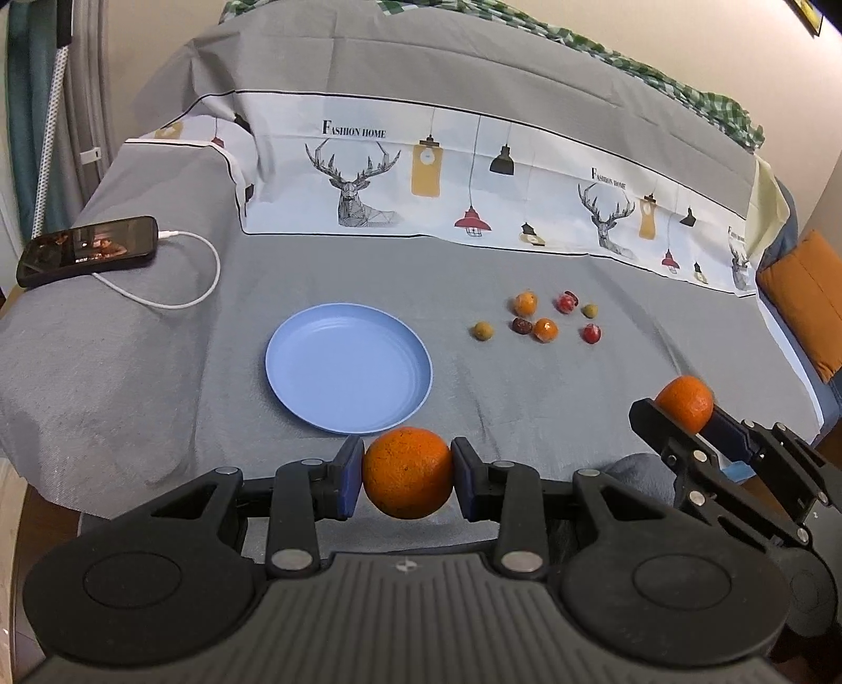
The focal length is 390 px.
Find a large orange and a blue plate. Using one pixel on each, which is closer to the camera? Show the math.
Large orange: at (408, 466), depth ≈ 12.3 cm
Blue plate: at (349, 369), depth ≈ 47.5 cm
Depths: 12.3 < 47.5
Closer: large orange
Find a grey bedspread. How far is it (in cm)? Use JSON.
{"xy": [121, 400], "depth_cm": 25.4}
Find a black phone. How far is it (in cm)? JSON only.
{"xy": [127, 243], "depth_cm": 30.7}
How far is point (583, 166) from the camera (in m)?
0.786
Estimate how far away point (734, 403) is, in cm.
58.2
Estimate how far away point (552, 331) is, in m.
0.584
